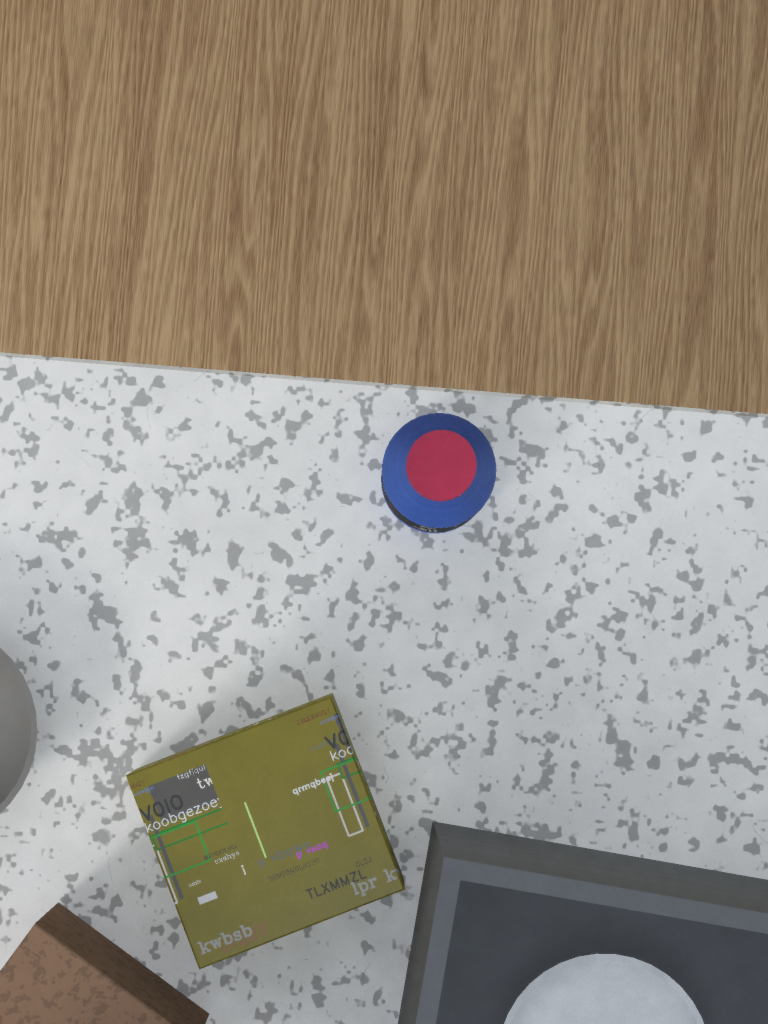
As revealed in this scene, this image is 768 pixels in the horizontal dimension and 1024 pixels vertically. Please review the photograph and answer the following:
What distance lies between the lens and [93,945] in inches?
41.97

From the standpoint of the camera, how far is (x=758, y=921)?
36.88 inches

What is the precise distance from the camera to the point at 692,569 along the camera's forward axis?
3.653 ft

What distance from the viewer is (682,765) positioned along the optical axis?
1.109 metres

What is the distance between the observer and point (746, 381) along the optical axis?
1756 mm

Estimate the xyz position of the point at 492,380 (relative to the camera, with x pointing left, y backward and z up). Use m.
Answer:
(-0.081, -1.755, 0.098)

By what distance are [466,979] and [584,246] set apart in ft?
2.588

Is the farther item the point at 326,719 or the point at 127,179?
the point at 127,179

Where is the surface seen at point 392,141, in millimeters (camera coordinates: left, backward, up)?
(-6, -1763, 278)

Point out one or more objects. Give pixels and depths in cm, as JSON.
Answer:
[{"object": "box", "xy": [266, 831], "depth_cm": 105.4}]

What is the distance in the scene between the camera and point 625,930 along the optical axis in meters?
1.102

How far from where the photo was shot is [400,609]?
1.112 metres

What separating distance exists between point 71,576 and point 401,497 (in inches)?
7.05

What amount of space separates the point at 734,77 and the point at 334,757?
883mm

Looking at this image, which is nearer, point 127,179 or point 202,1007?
point 202,1007

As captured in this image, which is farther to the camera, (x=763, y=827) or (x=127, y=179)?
(x=127, y=179)

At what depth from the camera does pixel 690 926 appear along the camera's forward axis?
1103 mm

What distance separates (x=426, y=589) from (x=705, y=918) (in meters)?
0.241
